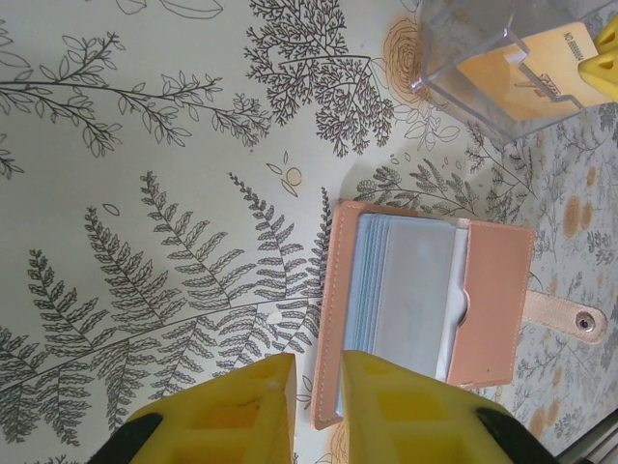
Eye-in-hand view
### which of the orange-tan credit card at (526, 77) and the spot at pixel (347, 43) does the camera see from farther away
orange-tan credit card at (526, 77)

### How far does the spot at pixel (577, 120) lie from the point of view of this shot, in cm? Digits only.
33.0

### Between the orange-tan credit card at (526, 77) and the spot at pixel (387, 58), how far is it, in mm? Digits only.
75

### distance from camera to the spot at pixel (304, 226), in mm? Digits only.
159

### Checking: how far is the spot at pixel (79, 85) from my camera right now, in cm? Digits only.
10.5

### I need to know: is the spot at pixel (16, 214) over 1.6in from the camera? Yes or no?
yes

